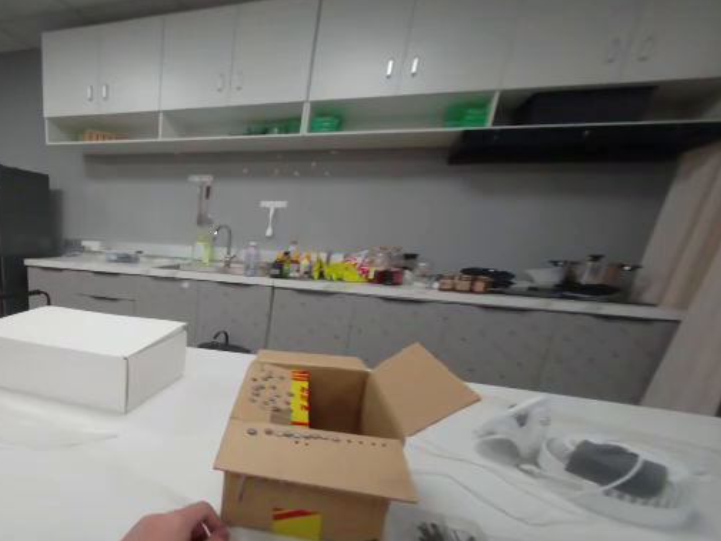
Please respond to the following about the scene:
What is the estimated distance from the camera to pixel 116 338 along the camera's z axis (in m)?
0.636

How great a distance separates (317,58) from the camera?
92.62 inches

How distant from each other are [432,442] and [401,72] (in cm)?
222.9

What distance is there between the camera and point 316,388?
24.37 inches

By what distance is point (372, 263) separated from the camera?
2667mm

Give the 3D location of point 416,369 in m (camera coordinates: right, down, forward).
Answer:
(0.054, 0.143, 0.519)

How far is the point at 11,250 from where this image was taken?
2332 mm

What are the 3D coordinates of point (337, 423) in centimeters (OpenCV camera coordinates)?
(-3.0, 28.0, 61.9)

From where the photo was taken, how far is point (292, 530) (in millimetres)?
409

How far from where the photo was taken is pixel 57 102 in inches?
96.87

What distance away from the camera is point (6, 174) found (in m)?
2.314

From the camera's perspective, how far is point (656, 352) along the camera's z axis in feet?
8.654

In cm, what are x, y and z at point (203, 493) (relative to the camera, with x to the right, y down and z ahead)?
(-17.7, 35.5, 47.6)

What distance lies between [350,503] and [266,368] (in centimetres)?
22.1
